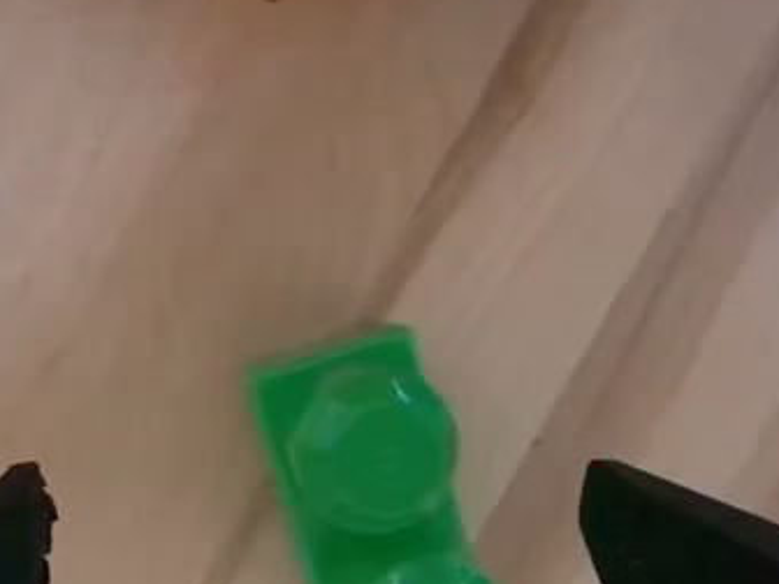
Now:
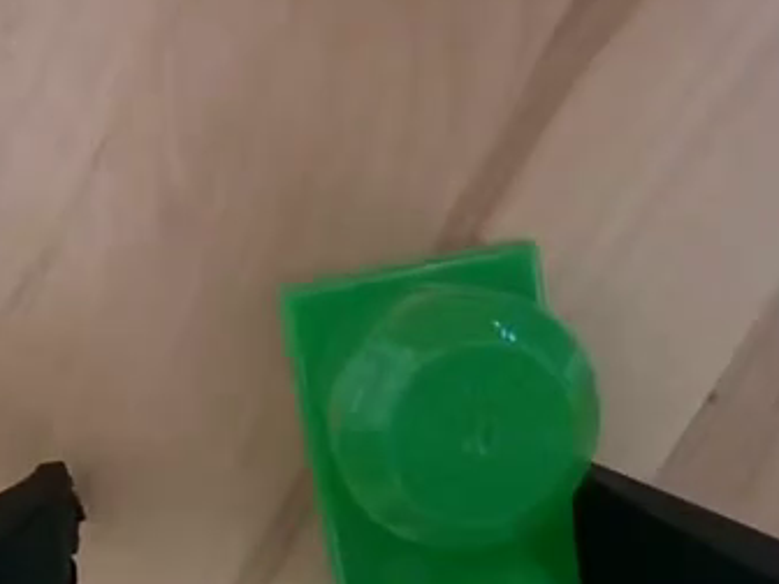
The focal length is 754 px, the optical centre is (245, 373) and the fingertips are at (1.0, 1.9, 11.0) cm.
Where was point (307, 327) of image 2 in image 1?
[268, 399]
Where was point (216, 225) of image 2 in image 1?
[193, 317]
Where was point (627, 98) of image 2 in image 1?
[477, 229]
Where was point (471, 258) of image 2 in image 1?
[375, 342]
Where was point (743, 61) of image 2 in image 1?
[550, 207]
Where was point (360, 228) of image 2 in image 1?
[301, 314]
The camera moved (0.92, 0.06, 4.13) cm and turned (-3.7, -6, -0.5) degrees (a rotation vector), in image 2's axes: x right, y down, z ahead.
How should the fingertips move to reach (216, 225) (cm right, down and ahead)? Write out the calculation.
Match in image 1: (193, 317)
Lens distortion: small
Without the rotation = (193, 317) rotated by (3.7, 6, 0.5) degrees = (273, 268)
Parallax in x = 273 - 216 = 57 px
Pixels from centre = 273 - 245 = 28 px
Depth = (focal length * move right - pixels from centre * move ahead) / parallax = (754 * 0.92 - 28 * 4.13) / 57 = (693.68 - 115.64) / 57 = 578.04 / 57 = 10.1 cm
Right of the camera = (x - centre x) * depth / focal length = (216 - 245) * 10.1 / 754 = -0.4 cm
Down from the camera = (y - centre y) * depth / focal length = (225 - 373) * 10.1 / 754 = -2.0 cm
From the fingertips = (right, down, depth) - fingertips = (-0.4, -2.0, 10.1) - (1.0, 1.9, 11.0) = (-1.4, -3.9, -0.9) cm
Is that point where the fingertips would close? no
